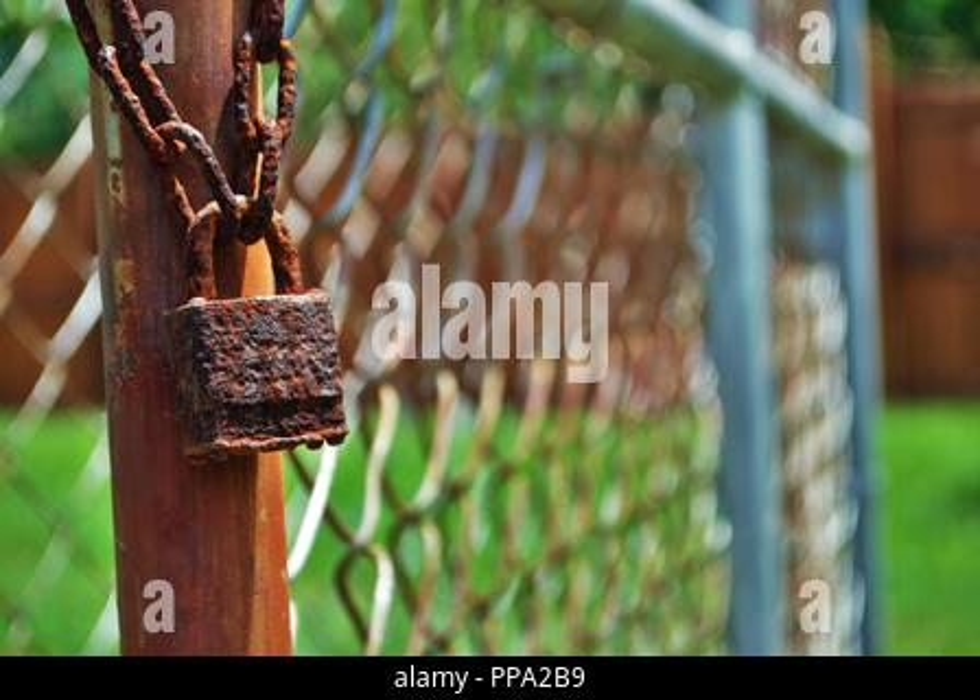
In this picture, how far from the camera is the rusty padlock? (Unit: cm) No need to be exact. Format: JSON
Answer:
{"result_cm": 73}
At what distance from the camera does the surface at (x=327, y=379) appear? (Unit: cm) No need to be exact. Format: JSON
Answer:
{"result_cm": 74}
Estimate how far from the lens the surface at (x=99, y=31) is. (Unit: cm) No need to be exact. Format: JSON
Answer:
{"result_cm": 74}
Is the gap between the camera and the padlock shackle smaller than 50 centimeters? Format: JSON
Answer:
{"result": false}
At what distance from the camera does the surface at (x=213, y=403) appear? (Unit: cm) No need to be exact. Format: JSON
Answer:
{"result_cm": 73}
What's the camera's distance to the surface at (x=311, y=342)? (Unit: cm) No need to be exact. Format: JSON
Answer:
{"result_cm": 74}
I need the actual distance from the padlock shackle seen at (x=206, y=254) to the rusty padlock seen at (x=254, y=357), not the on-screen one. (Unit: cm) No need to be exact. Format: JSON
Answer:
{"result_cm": 3}
